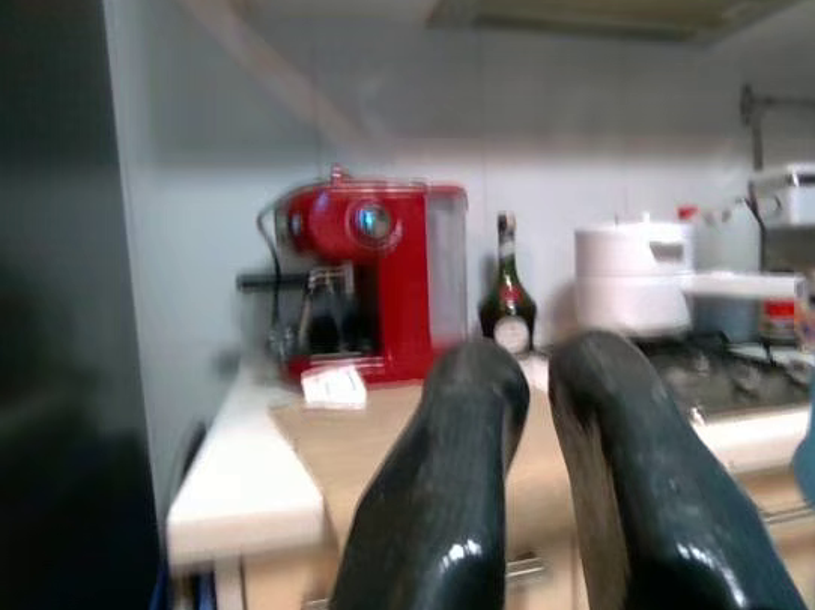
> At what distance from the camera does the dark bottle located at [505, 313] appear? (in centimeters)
90.2 centimeters.
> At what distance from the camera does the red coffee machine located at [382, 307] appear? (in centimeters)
75.9 centimeters.
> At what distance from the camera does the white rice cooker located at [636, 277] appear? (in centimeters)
83.8 centimeters.
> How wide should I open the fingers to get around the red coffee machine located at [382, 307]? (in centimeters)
25.8 centimeters.
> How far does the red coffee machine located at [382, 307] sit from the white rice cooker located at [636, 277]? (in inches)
13.6 inches.
